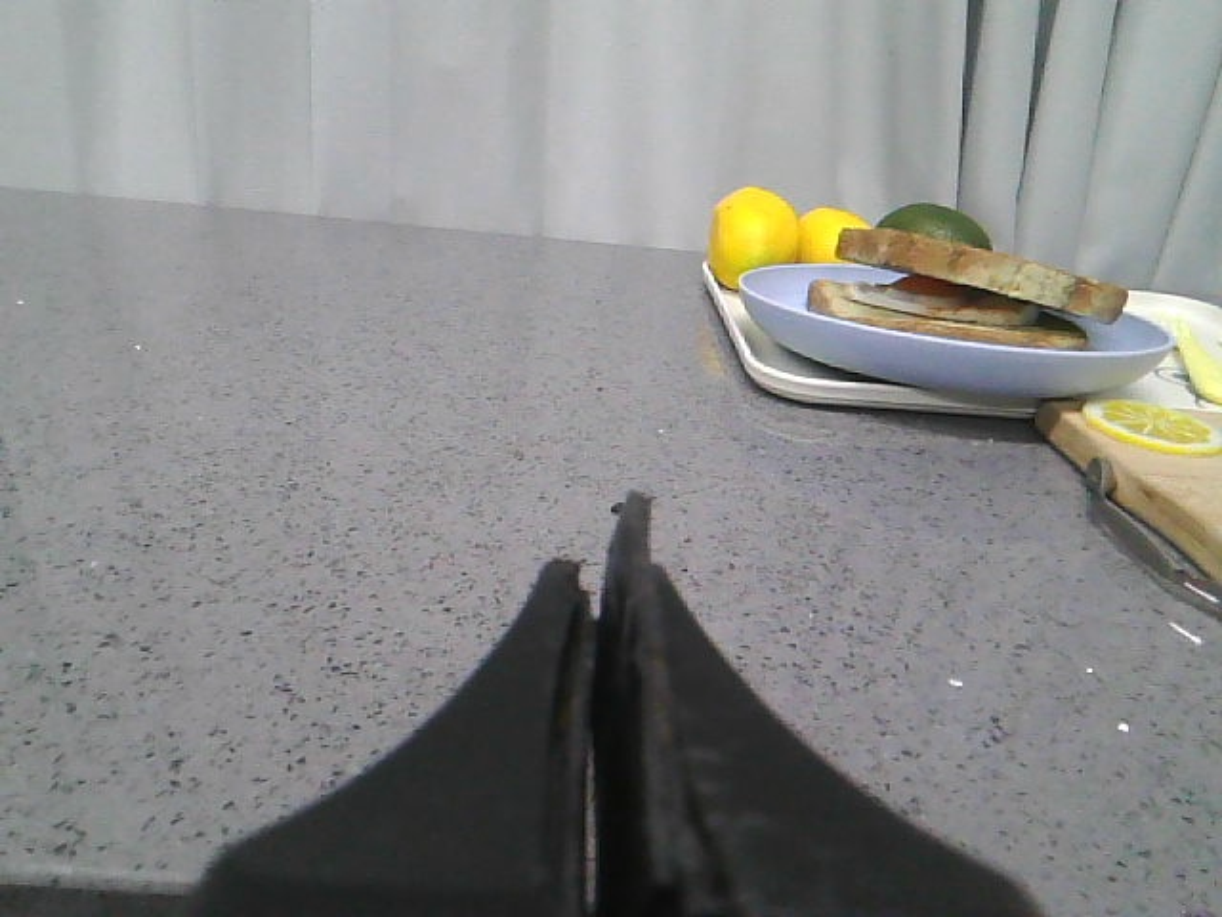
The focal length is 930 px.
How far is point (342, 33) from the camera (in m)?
0.713
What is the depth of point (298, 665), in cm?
24.8
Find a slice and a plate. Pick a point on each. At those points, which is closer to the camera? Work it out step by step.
Slice: pixel (957, 262), depth ~ 47.7 cm
Plate: pixel (951, 363), depth ~ 43.0 cm
Compare the depths: 43.0 < 47.7
Closer: plate
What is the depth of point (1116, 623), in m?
0.302
